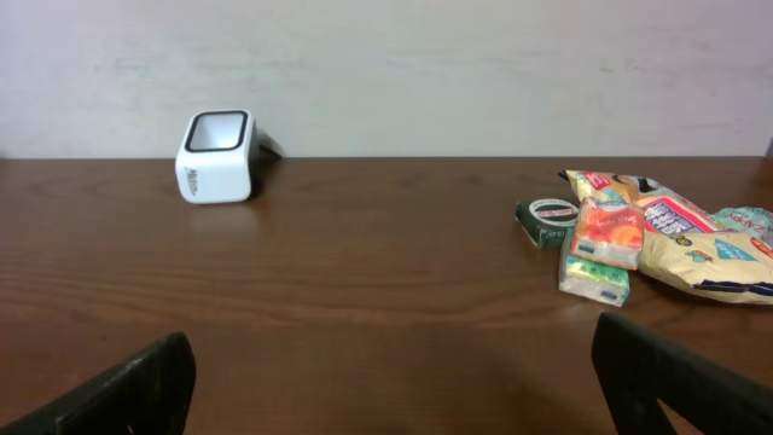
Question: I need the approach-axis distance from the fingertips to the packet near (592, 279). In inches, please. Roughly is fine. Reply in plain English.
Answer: In the pointing direction, the distance still to close between the jaws and the packet near (592, 279) is 8 inches.

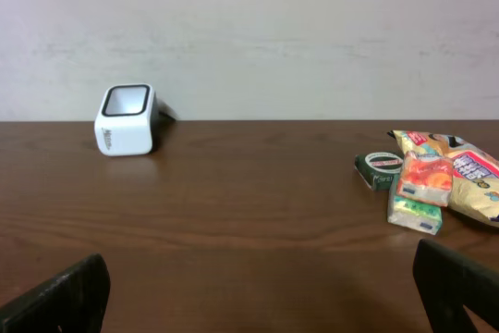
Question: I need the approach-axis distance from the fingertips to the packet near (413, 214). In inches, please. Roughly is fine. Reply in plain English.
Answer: In the pointing direction, the distance still to close between the jaws and the packet near (413, 214) is 8 inches.

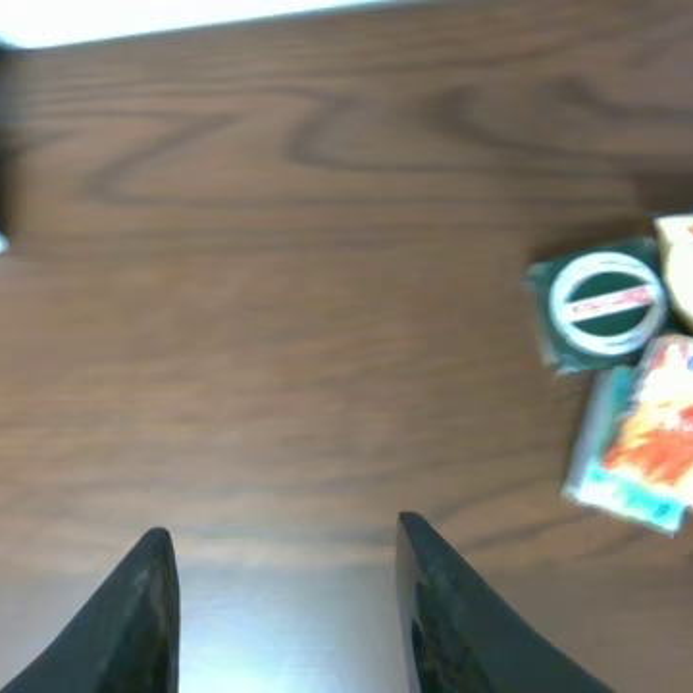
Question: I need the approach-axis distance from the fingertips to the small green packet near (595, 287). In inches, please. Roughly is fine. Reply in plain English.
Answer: In the pointing direction, the distance still to close between the jaws and the small green packet near (595, 287) is 10 inches.

